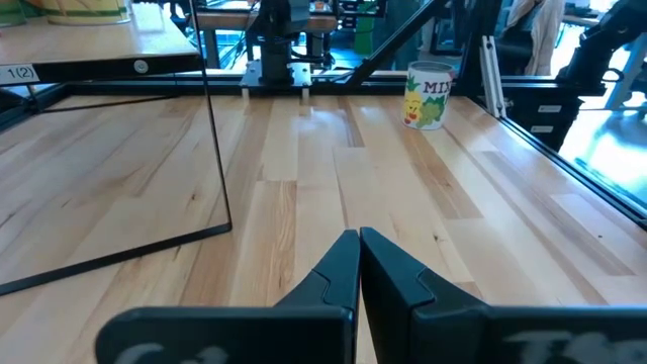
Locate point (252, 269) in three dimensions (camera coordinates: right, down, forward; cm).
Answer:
(-5.6, 6.3, 24.7)

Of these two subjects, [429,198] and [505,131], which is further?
[505,131]

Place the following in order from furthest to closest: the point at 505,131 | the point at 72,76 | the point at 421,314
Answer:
the point at 505,131 → the point at 72,76 → the point at 421,314

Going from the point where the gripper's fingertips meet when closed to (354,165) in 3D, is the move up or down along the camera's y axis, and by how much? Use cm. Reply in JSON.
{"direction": "up", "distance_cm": 4.3}

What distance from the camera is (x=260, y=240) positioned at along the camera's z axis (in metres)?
0.274

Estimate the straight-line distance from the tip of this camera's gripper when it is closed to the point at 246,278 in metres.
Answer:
0.154

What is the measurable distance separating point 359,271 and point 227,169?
1.045ft

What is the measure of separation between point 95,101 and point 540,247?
65.8cm

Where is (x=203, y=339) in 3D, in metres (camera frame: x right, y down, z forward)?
(-0.014, 0.017, 0.036)

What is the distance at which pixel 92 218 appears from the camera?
29.1 centimetres

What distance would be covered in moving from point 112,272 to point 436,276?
0.828ft

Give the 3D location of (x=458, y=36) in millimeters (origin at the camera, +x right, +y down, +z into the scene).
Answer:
(236, -266, 581)

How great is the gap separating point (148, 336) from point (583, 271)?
313mm

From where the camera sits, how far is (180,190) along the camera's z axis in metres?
0.332

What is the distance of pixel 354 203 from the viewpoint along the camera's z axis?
12.63 inches

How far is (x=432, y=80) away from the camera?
0.438 m

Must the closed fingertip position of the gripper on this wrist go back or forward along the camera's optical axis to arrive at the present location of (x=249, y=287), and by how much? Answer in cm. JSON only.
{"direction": "forward", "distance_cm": 12.3}

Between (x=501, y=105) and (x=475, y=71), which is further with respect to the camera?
(x=475, y=71)

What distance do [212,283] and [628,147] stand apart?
309.3 centimetres

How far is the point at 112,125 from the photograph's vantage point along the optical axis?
18.27 inches

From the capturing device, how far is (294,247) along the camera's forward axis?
268 mm

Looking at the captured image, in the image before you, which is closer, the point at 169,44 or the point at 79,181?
the point at 169,44

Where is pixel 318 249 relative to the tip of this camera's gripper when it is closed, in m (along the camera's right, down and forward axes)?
(-0.016, 0.033, 0.157)

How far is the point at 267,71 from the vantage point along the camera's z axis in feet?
1.920

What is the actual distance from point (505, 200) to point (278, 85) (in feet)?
1.339

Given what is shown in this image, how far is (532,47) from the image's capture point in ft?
5.855

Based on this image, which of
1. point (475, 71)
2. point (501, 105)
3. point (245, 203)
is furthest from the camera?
point (475, 71)
